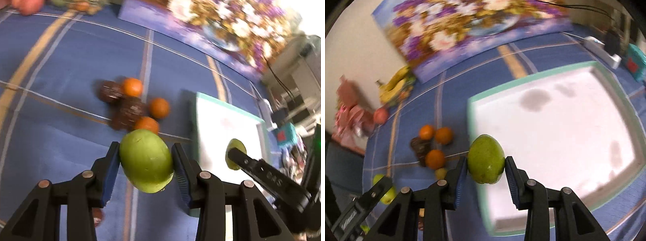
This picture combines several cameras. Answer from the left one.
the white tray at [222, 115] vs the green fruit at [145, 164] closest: green fruit
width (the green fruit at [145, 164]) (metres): 0.037
